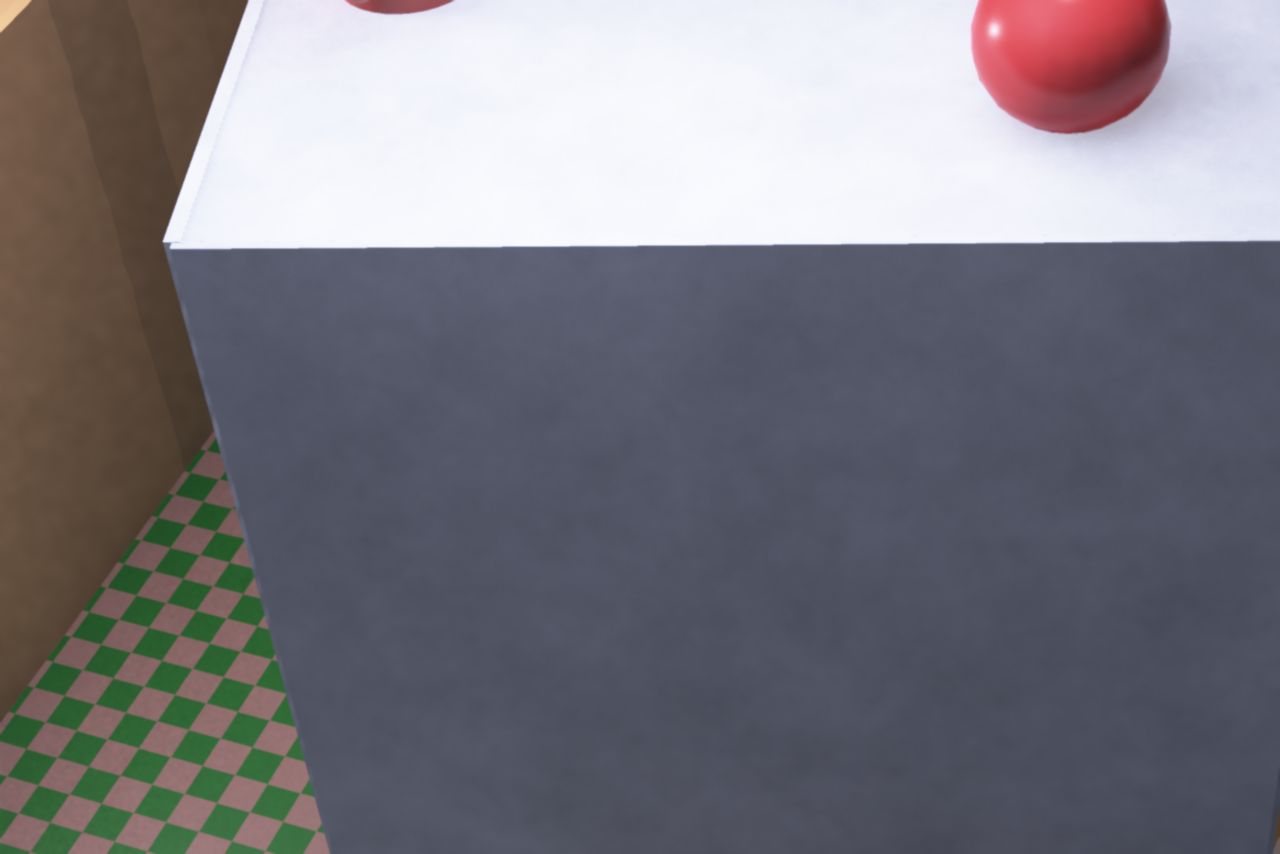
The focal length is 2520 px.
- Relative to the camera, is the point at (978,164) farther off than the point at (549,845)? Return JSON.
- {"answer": false}
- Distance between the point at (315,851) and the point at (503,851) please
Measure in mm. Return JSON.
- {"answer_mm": 231}
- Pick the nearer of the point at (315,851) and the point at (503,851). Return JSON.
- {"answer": "point at (503,851)"}
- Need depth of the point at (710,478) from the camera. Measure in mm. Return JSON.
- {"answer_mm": 1009}
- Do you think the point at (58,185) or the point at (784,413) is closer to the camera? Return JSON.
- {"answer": "point at (784,413)"}
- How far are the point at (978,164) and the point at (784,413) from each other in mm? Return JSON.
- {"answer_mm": 122}
